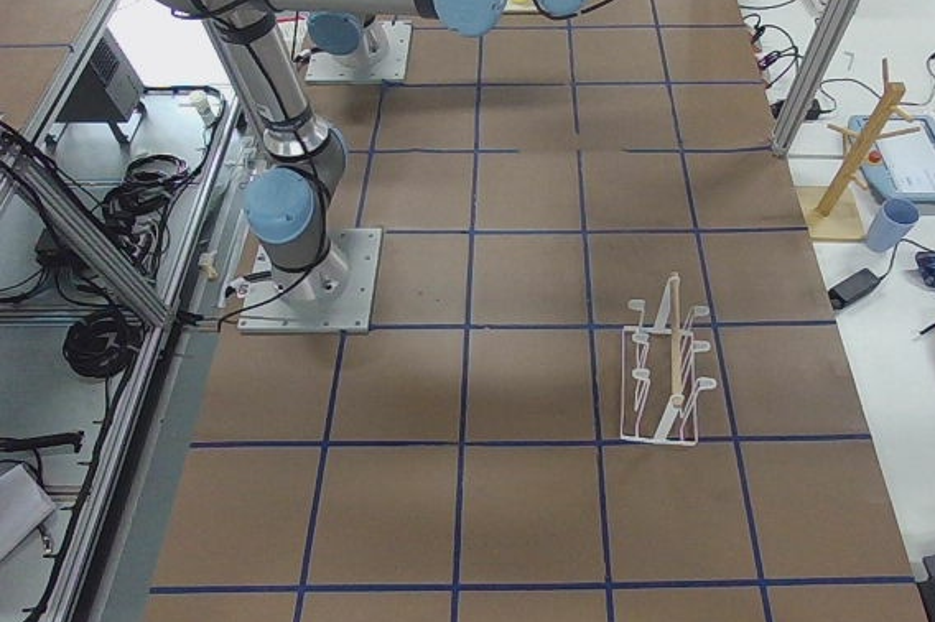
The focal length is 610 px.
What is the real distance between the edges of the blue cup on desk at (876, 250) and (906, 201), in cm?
12.0
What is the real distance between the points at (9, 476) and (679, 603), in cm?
180.8
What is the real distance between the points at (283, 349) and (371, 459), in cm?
29.1
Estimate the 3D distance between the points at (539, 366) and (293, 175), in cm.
54.6
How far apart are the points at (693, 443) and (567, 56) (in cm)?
110.2
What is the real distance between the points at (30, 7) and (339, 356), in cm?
145.9
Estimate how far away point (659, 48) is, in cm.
161.0
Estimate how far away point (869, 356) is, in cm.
123.0
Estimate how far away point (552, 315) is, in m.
1.196
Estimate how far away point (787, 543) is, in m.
0.974
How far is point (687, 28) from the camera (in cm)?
165.0
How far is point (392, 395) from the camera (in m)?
1.113
